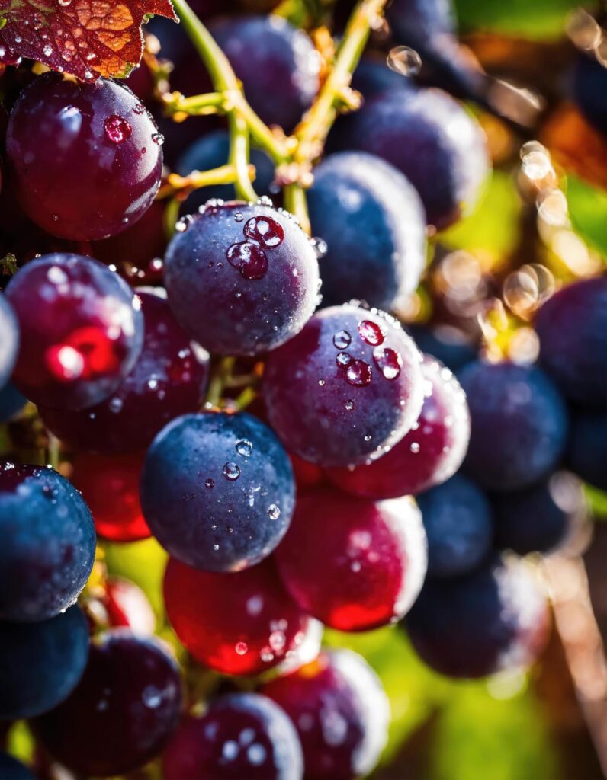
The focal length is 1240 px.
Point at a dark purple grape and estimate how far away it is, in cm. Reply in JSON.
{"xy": [141, 390], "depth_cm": 13.5}
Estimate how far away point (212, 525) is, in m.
0.131
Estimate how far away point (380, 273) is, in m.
0.149
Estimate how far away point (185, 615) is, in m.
0.150
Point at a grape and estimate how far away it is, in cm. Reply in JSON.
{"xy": [83, 156], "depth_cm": 12.2}
